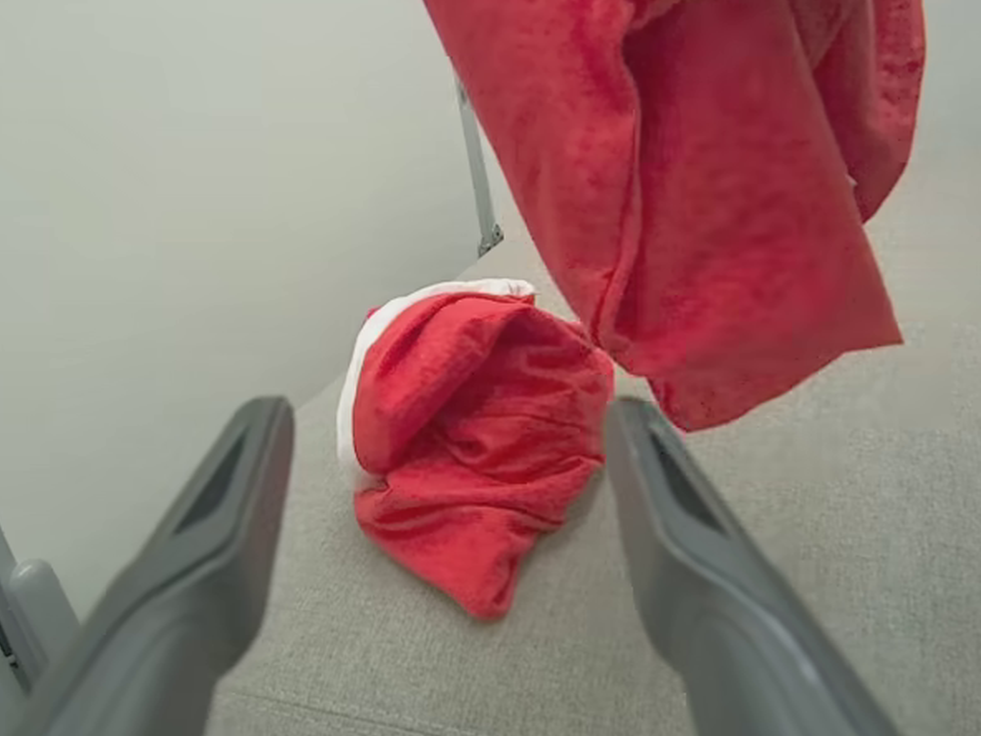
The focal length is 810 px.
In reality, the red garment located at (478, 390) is 12.1 centimetres wide.
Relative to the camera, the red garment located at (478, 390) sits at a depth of 38.1 centimetres.
